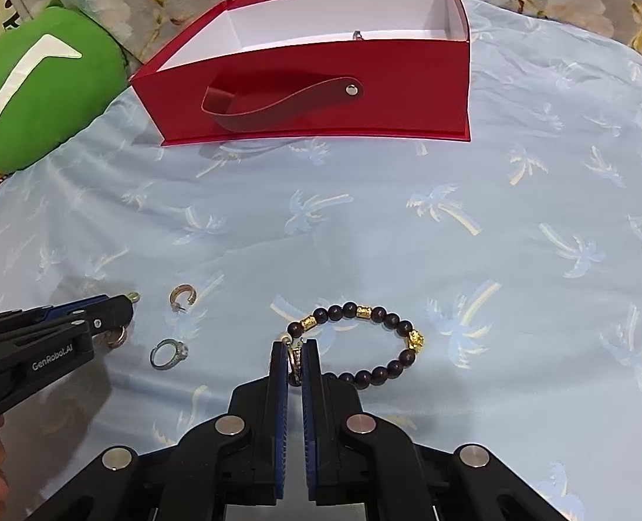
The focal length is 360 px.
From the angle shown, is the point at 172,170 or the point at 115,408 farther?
the point at 172,170

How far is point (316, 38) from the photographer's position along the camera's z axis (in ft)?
1.49

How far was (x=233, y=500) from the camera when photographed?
65mm

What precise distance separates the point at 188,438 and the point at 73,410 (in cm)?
16.9

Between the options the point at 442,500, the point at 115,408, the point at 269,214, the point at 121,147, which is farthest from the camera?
the point at 121,147

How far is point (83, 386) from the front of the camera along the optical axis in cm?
18.4

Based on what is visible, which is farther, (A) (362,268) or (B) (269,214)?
(B) (269,214)

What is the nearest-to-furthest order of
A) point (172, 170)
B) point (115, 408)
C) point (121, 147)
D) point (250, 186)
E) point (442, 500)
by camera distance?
point (442, 500) → point (115, 408) → point (250, 186) → point (172, 170) → point (121, 147)

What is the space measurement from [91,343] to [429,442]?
0.520 feet

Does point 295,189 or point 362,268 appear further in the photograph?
point 295,189

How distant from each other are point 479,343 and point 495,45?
395 millimetres

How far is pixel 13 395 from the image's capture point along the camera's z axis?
0.09 meters

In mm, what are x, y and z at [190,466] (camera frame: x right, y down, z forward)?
(-26, 42, 62)

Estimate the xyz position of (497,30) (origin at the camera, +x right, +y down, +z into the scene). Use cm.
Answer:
(24.1, -30.5, 37.3)

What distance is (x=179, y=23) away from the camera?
490mm

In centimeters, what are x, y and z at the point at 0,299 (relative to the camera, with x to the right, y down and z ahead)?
(-31.5, 3.8, 25.4)

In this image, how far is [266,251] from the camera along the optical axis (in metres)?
0.24

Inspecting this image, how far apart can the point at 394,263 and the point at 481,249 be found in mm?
57

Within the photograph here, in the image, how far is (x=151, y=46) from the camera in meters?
0.53

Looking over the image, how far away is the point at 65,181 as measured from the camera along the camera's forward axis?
14.60 inches

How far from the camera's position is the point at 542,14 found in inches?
15.39

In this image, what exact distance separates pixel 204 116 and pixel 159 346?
240mm

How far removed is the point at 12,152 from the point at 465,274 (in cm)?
67.4
